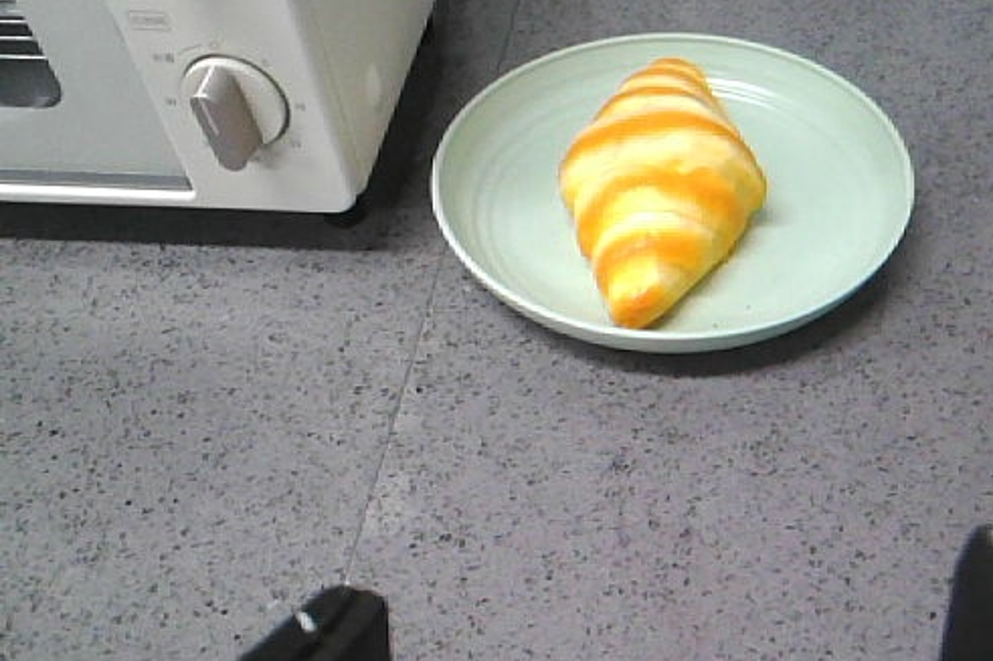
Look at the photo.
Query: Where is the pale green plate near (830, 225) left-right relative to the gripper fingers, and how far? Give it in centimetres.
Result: Estimate: 7.4 centimetres to the right.
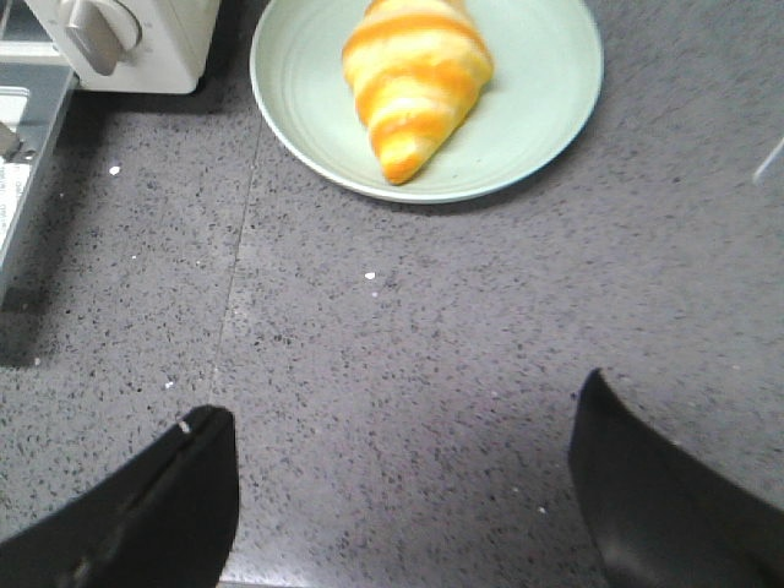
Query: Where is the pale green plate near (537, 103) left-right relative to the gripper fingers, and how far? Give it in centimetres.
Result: Estimate: 8.1 centimetres to the right.
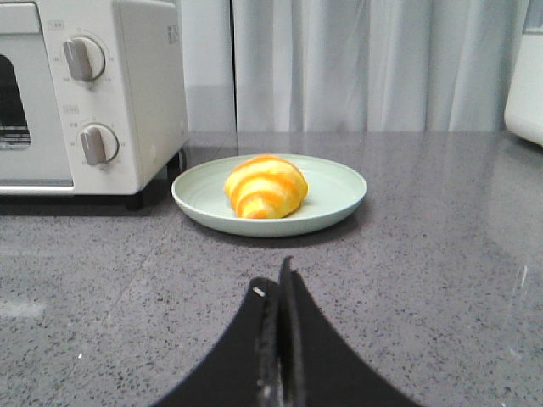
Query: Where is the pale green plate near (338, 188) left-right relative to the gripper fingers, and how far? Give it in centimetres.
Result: Estimate: 7.1 centimetres to the right.
